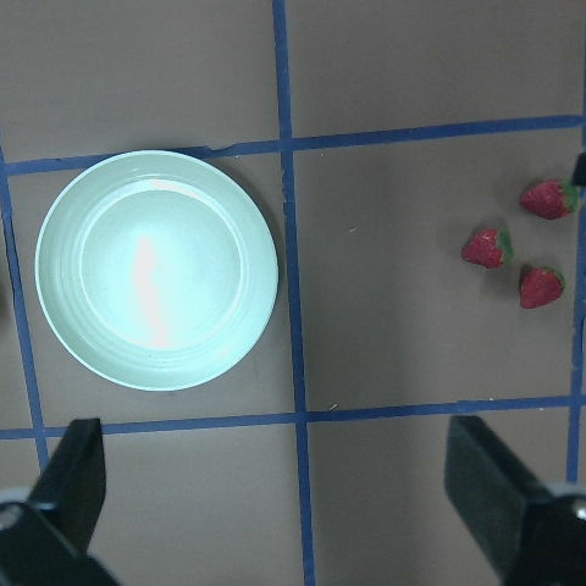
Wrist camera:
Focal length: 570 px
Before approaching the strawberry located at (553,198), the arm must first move 23 cm right and 5 cm up.
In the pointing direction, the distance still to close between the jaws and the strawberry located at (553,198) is 30 cm.
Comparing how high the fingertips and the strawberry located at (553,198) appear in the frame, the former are lower.
